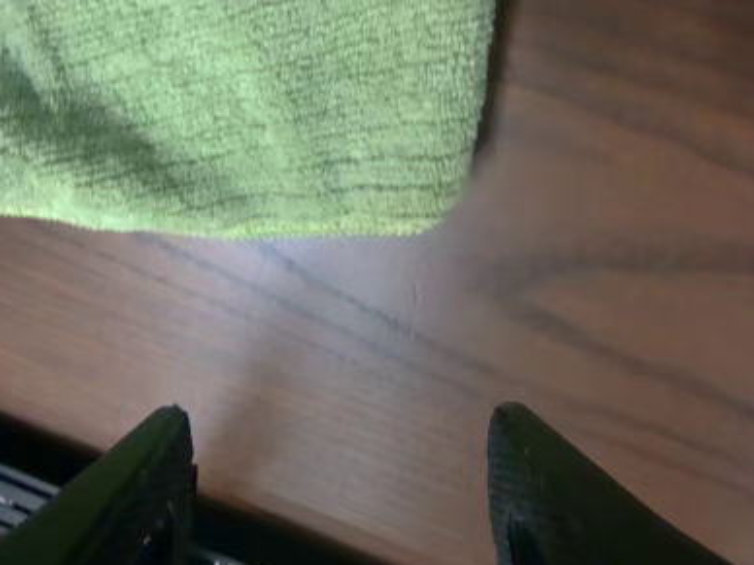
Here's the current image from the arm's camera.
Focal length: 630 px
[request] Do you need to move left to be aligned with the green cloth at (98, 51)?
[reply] Yes
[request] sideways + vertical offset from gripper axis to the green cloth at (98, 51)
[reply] Left by 6.8 cm, up by 4.1 cm
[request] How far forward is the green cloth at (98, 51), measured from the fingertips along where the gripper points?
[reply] 11.4 cm
